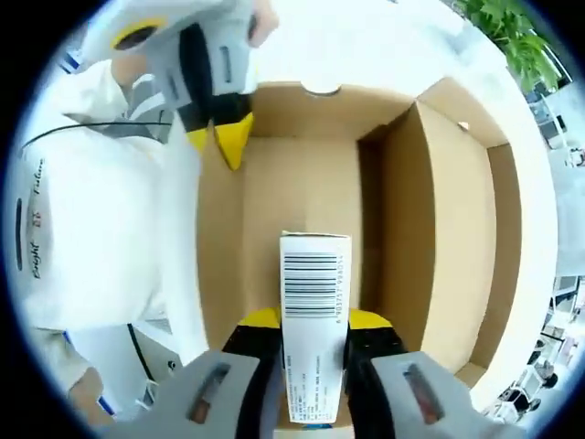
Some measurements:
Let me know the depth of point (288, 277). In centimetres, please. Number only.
7.4
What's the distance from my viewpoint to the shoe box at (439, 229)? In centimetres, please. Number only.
10.8
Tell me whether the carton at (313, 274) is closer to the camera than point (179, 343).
Yep
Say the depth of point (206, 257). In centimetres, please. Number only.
11.4
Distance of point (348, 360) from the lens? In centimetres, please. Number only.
6.8
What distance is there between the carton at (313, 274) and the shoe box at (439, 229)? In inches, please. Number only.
3.7
